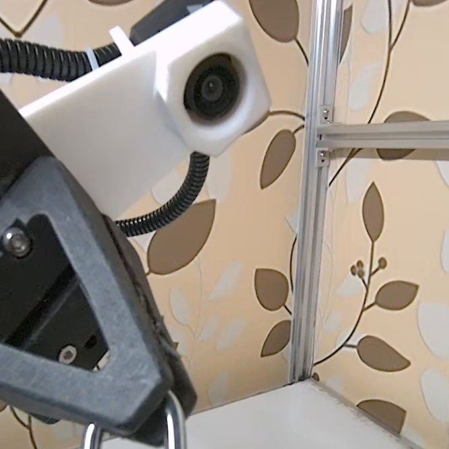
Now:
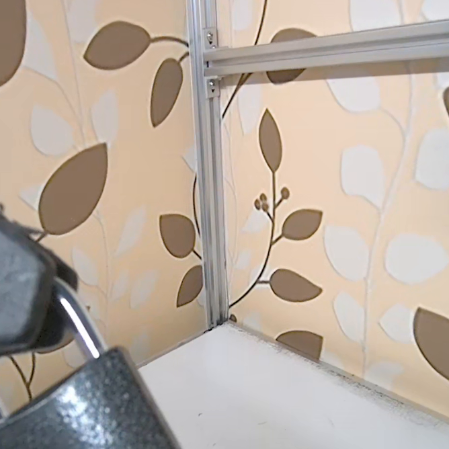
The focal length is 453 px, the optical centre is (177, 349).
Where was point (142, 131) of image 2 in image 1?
[251, 192]
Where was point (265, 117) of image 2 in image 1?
[370, 189]
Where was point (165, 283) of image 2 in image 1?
[253, 332]
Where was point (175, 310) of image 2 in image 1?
[258, 359]
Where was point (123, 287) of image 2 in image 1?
[212, 330]
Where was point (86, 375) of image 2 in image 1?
moved
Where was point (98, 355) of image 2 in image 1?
moved
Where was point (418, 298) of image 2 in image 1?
out of view
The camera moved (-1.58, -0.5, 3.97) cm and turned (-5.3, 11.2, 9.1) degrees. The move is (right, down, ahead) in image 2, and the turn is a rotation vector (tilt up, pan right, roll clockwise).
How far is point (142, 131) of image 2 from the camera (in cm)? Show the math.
Match in image 1: (251, 192)
Lens distortion: small, but non-square pixels can throw off triangulation
Estimated depth ≈ 72.1 cm
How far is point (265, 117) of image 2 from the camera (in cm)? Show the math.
Match in image 1: (370, 189)
Lens distortion: small, but non-square pixels can throw off triangulation
Estimated depth ≈ 69.5 cm
